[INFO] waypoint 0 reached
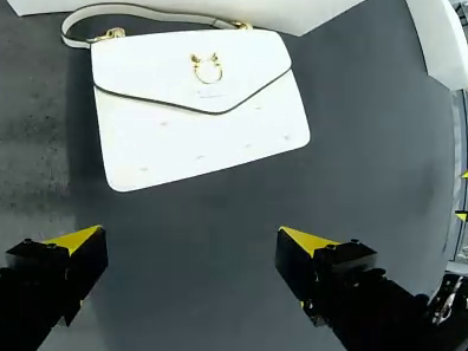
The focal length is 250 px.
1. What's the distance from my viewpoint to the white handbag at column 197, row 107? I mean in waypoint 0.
0.195 m.
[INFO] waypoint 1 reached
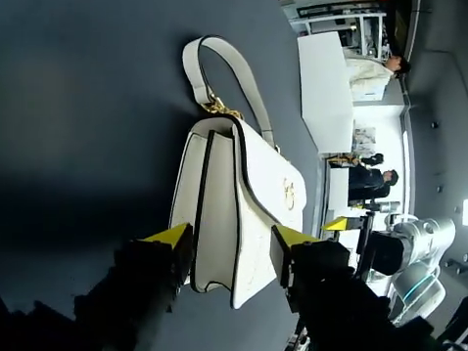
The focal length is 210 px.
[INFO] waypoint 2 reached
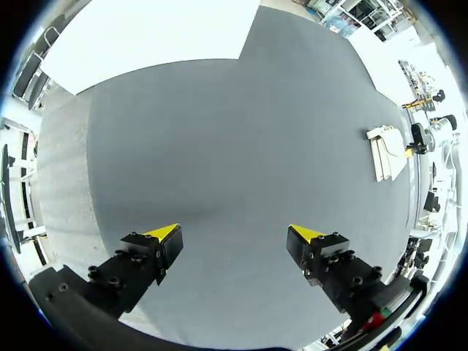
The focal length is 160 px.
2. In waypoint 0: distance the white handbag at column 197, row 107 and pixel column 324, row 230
0.280 m.
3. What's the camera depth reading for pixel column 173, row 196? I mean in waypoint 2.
0.217 m.
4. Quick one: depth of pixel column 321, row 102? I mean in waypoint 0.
0.347 m.
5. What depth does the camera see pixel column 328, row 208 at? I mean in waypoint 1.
1.477 m.
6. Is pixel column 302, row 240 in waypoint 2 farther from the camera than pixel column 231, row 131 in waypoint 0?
No.
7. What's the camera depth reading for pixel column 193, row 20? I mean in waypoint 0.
0.251 m.
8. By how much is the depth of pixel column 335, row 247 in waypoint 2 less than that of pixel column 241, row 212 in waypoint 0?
0.237 m.
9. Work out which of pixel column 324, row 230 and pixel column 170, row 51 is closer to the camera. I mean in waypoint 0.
Pixel column 170, row 51.
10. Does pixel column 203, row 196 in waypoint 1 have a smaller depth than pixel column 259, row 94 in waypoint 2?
Yes.
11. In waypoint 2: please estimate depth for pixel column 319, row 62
0.289 m.
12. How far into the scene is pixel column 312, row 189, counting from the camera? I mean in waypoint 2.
0.259 m.
